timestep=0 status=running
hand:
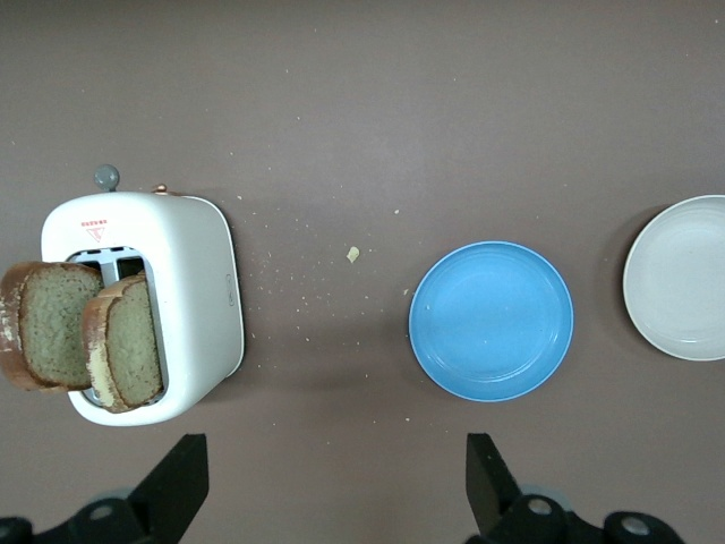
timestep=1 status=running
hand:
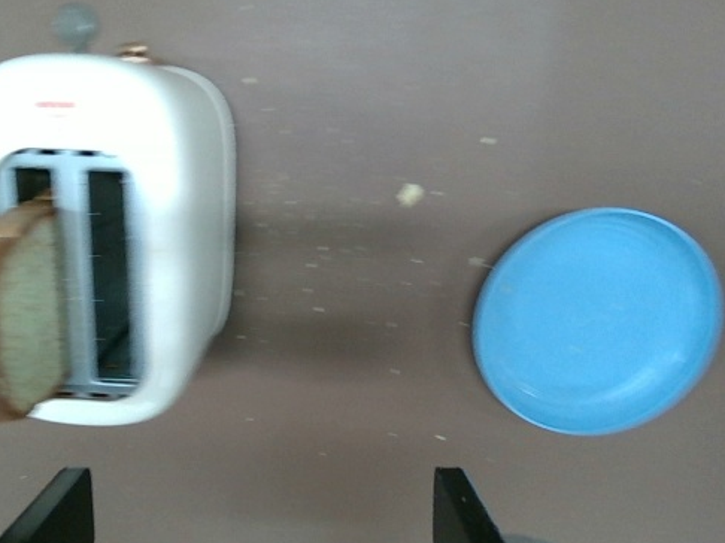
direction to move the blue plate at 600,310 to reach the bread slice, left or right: left
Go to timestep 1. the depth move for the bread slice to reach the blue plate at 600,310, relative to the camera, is farther
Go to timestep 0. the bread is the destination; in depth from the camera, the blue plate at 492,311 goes closer
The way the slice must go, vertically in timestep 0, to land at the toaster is up.
